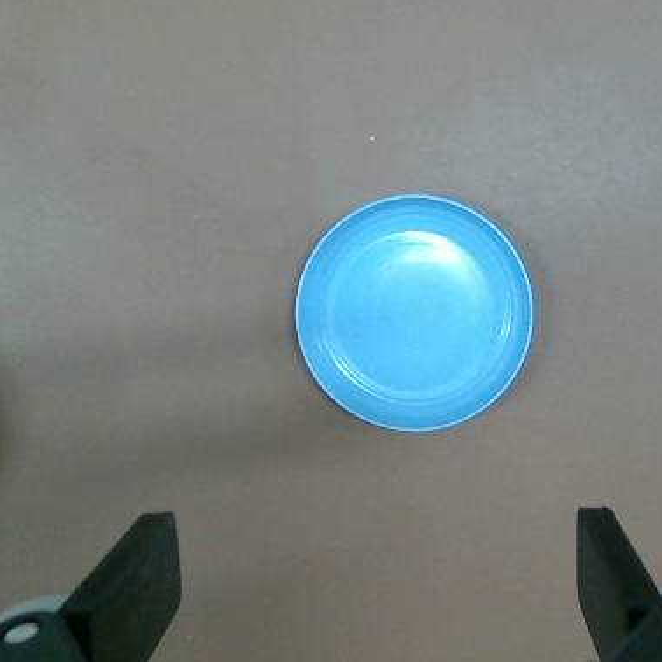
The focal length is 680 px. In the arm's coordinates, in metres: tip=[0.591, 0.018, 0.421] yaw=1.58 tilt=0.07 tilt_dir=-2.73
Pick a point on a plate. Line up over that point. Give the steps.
Plate: at (412, 307)
Going straight down, the gripper lands at: (419, 319)
Gap right in the picture ≈ -0.006 m
Gap up in the picture ≈ 0.010 m
Picture right, in the arm's axes = (cos(yaw), sin(yaw)) = (cos(1.58), sin(1.58)) = (-0.009, 1.000)
Picture up, in the arm's axes = (-sin(yaw), cos(yaw)) = (-1.000, -0.009)
Move = gap right × picture right + gap up × picture up = -0.006 × (-0.009, 1.000) + 0.010 × (-1.000, -0.009) = (-0.010, -0.006) m
Target = tip + move = (0.591, 0.018) + (-0.010, -0.006) = (0.581, 0.012) m
Length of the move = √((-0.010)² + (-0.006)²) = 0.012 m
Already lined up (within 0.02 m)? 0.012 < 0.02, so yes
